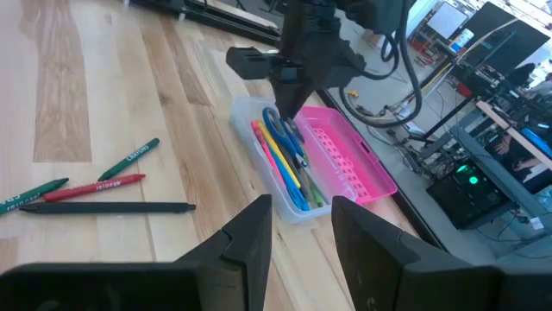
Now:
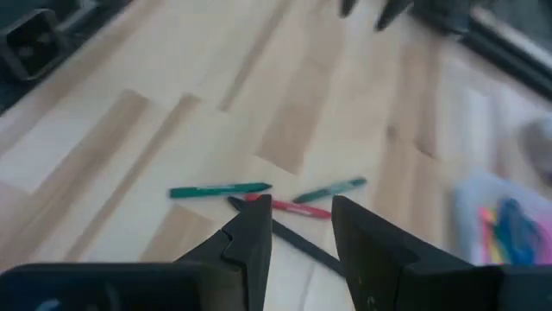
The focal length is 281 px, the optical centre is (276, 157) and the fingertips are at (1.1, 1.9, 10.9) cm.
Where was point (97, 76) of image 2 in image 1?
out of view
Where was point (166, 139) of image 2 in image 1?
out of view
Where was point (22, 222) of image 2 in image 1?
out of view
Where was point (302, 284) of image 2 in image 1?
[144, 236]
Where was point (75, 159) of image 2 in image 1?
out of view
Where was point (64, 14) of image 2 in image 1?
out of view
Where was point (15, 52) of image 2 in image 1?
out of view
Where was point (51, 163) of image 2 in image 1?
out of view
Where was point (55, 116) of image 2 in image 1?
out of view
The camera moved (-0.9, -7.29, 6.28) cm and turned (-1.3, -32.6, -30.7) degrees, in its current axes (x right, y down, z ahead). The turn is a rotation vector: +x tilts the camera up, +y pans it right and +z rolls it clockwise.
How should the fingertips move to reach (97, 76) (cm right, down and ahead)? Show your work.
Same point in image 1: out of view, so can't triangulate
Depth by eye ~ 24.6 cm
Right of the camera ~ -15.9 cm
Down from the camera ~ -7.2 cm
Offset = (right, down, depth) - fingertips = (-15.9, -7.2, 24.6) - (1.1, 1.9, 10.9) = (-17.0, -9.1, 13.7) cm
Between the fingers? no
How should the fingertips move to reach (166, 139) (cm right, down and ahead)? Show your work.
Same point in image 1: out of view, so can't triangulate
Depth by eye ~ 24.6 cm
Right of the camera = (x - centre x) * depth / focal length = (166 - 276) * 24.6 / 281 = -9.6 cm
Down from the camera = (y - centre y) * depth / focal length = (139 - 157) * 24.6 / 281 = -1.6 cm
Offset = (right, down, depth) - fingertips = (-9.6, -1.6, 24.6) - (1.1, 1.9, 10.9) = (-10.7, -3.5, 13.7) cm
Between the fingers? no
